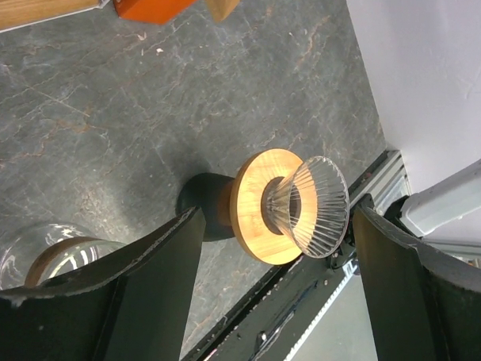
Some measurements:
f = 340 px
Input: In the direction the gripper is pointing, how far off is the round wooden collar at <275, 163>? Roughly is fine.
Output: Roughly 15 cm.
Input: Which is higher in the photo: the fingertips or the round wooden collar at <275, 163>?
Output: The round wooden collar at <275, 163>.
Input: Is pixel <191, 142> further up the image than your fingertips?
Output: Yes.
